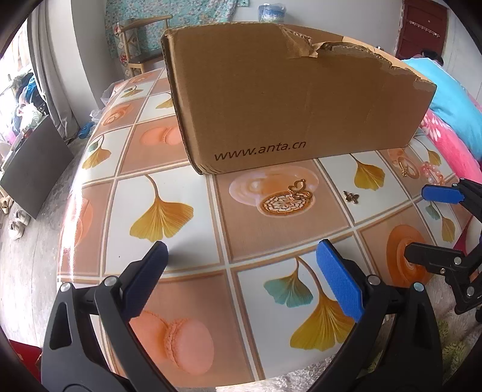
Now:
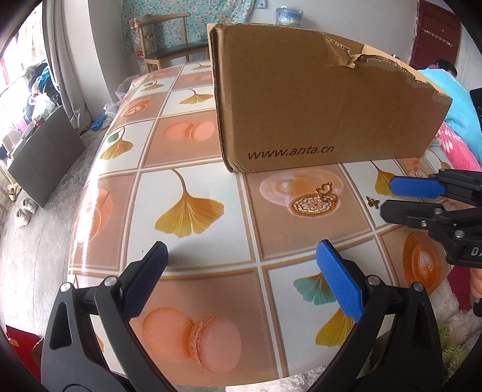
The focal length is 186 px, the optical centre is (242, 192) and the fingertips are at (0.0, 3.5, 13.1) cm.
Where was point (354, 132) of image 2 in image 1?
[327, 125]
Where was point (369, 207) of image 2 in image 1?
[347, 203]
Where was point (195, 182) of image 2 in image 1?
[167, 186]
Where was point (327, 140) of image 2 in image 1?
[298, 136]
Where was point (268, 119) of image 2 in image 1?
[229, 119]
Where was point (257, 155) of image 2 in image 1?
[224, 156]
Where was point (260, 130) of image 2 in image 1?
[223, 131]
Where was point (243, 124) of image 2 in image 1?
[204, 127]
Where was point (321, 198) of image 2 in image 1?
[293, 195]
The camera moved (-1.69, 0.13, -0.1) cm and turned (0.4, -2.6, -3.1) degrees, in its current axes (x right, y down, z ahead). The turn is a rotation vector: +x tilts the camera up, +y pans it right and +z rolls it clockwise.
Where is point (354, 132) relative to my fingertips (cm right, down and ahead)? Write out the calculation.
Same point in image 1: (327, 125)
Lens distortion: too large to triangulate
Depth by eye ≈ 13.0 cm
Right of the camera ≈ 9.5 cm
Down from the camera ≈ -5.0 cm
From the fingertips = (right, down, depth) − fingertips = (9.5, -5.0, 13.0) − (0.0, 3.5, 13.1) = (9.5, -8.5, -0.1) cm
Between the fingers? no
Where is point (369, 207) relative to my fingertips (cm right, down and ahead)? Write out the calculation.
Same point in image 1: (347, 203)
Lens distortion: too large to triangulate
Depth by eye ≈ 13.2 cm
Right of the camera ≈ 10.9 cm
Down from the camera ≈ 1.4 cm
From the fingertips = (right, down, depth) − fingertips = (10.9, 1.4, 13.2) − (0.0, 3.5, 13.1) = (10.9, -2.1, 0.1) cm
Between the fingers? no
